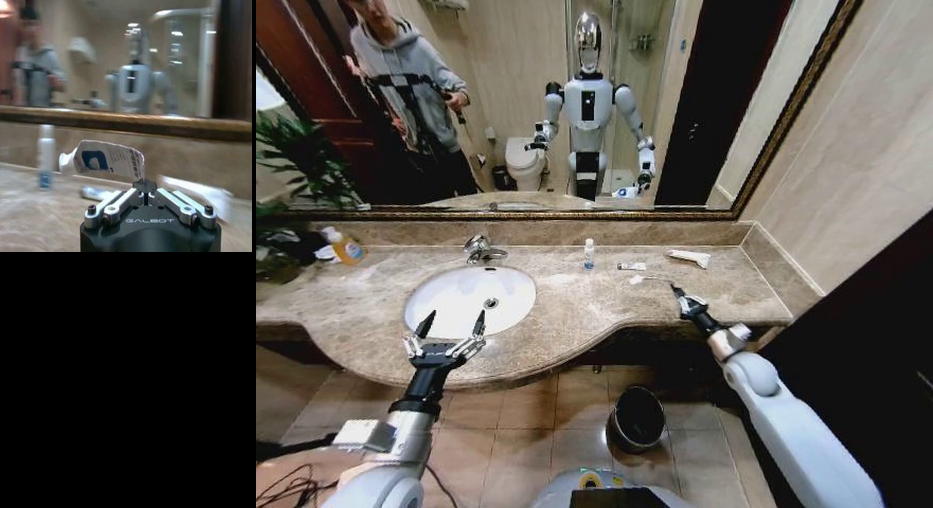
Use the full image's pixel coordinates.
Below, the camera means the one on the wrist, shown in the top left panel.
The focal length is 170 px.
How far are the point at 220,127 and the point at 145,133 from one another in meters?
0.229

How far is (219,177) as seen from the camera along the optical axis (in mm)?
516

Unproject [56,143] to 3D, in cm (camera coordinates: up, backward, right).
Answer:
(-5.0, -66.0, -25.5)

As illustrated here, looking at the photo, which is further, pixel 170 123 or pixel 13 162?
pixel 13 162

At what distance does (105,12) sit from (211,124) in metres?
2.921

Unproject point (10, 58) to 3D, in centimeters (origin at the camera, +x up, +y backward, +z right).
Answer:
(63.4, -226.6, -143.7)

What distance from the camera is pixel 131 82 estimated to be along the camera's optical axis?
139.9 cm

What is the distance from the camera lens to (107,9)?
2.941m

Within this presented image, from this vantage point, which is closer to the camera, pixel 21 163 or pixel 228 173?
pixel 228 173

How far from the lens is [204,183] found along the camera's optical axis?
0.527m

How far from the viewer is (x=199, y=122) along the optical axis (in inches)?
20.37

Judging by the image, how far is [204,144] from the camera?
0.527 m

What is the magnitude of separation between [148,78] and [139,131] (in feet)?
2.877

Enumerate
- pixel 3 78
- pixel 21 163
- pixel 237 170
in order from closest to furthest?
pixel 237 170, pixel 21 163, pixel 3 78

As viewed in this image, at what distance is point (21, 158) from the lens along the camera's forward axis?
0.705 meters

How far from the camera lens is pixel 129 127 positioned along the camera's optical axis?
1.913 feet

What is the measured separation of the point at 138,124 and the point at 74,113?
0.227 m
